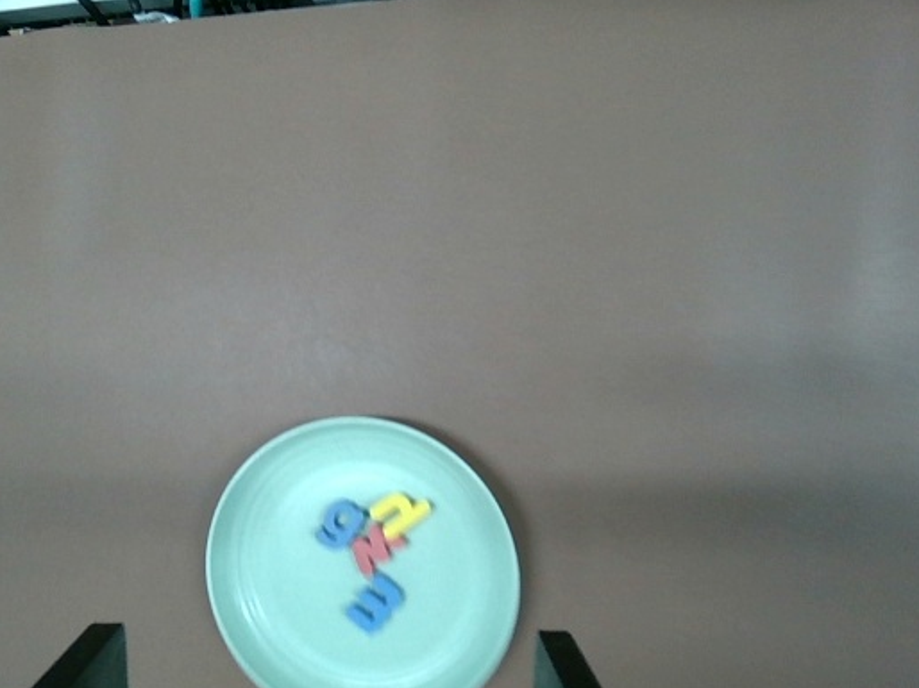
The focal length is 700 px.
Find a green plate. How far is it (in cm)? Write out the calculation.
Position in the image: (379, 646)
Endpoints: (228, 642), (498, 507)
Span in the image = √((498 - 228)² + (642 - 507)²) = 302 px
Actual span ≈ 19.8 cm
Distance from the camera = focal length × actual span / span in the image = 700 × 19.8 / 302 = 45.9 cm
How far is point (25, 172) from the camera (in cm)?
49.0
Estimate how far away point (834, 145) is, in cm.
39.3
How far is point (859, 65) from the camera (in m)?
0.39
